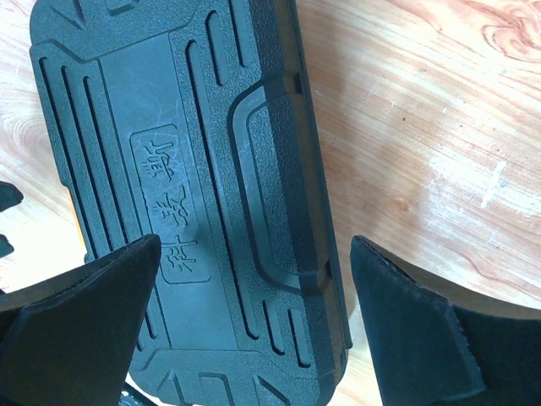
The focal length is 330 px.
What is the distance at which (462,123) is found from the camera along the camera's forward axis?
0.175 m

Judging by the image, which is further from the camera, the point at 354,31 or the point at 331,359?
the point at 354,31

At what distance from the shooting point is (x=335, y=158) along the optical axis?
20.0 cm

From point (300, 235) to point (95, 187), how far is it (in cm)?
11.5

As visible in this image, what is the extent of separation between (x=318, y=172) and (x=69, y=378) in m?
0.120

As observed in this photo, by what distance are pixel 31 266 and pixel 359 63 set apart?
1.089ft

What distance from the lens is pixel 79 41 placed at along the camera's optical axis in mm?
162

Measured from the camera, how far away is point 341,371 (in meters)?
0.175

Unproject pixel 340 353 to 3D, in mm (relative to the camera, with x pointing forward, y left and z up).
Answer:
(168, -37, -79)

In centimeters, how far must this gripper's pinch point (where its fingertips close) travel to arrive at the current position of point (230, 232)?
1.4

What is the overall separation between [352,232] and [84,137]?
0.163 m

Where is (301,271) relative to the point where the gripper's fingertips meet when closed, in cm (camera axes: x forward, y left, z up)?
(0.2, -2.2, -1.3)

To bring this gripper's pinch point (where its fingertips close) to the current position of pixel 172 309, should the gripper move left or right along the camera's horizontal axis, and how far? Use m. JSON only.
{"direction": "left", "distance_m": 0.045}

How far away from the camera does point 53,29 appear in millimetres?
164

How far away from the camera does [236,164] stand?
5.81 inches

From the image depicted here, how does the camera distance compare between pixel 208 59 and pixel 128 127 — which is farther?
pixel 128 127

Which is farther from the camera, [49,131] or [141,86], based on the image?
[49,131]

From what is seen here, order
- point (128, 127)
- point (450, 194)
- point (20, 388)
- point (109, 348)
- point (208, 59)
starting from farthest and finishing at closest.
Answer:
1. point (450, 194)
2. point (128, 127)
3. point (208, 59)
4. point (109, 348)
5. point (20, 388)

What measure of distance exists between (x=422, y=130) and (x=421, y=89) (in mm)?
22

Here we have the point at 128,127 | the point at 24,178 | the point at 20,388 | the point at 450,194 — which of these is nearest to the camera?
the point at 20,388

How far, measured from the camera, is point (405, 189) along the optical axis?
191 mm

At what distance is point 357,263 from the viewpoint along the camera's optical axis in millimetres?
140

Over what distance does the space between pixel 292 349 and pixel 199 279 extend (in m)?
0.058

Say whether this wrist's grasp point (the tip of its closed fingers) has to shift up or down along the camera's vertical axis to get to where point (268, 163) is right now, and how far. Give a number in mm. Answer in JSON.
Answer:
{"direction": "up", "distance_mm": 36}

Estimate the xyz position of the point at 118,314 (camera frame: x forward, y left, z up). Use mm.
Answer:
(110, 50, -38)

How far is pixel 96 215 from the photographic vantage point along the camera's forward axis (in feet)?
0.591

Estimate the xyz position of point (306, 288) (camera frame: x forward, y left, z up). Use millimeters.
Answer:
(152, -18, -41)
